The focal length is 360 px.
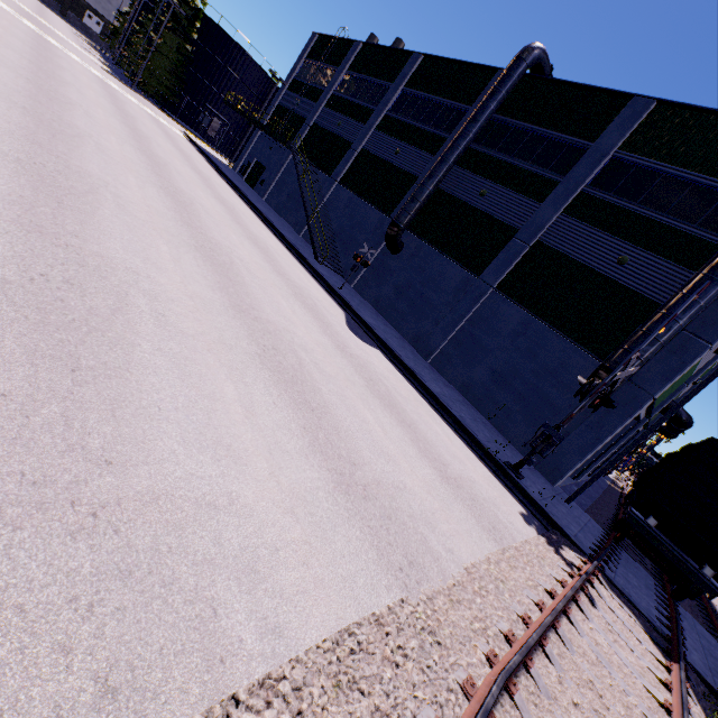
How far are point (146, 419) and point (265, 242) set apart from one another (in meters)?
15.3

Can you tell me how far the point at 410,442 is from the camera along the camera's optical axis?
877 centimetres

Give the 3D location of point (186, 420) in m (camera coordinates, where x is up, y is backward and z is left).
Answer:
(-0.76, -4.44, 2.13)

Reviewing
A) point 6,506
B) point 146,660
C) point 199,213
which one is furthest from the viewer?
point 199,213

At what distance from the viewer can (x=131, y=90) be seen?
39156mm

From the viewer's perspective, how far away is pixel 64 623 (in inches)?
90.0

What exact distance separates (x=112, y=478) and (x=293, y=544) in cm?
193

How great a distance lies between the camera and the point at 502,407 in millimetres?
16234

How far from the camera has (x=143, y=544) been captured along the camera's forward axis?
9.72ft

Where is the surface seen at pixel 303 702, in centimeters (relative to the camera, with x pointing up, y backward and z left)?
(-263, -275, 42)

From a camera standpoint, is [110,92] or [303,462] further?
[110,92]

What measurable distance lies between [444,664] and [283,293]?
1065 cm

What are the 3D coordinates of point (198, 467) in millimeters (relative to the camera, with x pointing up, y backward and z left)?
(-1197, -3969, 1780)

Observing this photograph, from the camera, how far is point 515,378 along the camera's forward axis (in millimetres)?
16359

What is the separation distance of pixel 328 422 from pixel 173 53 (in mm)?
56330

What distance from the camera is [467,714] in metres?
3.45

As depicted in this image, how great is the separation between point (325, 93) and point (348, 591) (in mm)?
37007

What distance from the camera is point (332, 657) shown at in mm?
3203

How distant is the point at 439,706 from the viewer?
3385 millimetres

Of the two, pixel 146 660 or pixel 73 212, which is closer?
pixel 146 660

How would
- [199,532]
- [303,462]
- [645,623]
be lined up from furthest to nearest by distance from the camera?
[645,623] → [303,462] → [199,532]

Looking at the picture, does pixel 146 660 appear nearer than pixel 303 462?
Yes

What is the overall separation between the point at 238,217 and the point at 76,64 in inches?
825
